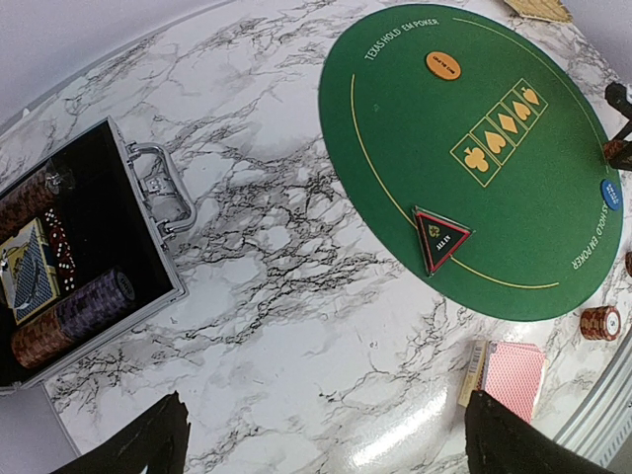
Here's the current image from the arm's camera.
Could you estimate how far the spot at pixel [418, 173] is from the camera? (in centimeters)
33.1 cm

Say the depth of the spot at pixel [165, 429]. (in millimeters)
79 mm

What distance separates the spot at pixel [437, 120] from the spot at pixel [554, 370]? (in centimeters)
31.8 cm

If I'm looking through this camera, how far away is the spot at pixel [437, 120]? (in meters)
0.352 m

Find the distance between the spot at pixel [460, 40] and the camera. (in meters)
0.400 m

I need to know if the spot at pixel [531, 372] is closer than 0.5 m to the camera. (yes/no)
yes

